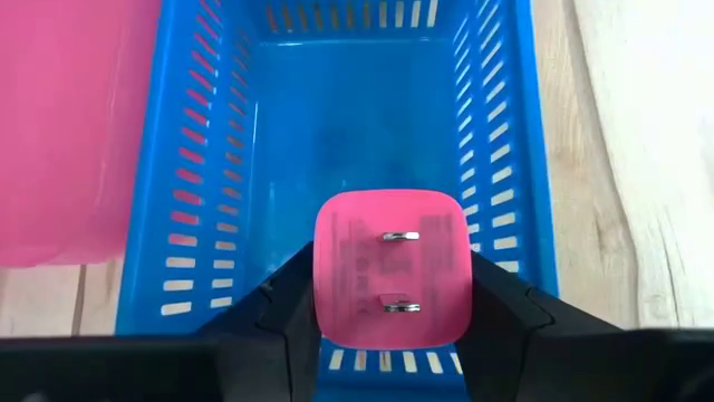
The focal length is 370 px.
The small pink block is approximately 36 millimeters in width.
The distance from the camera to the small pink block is 83 millimeters.
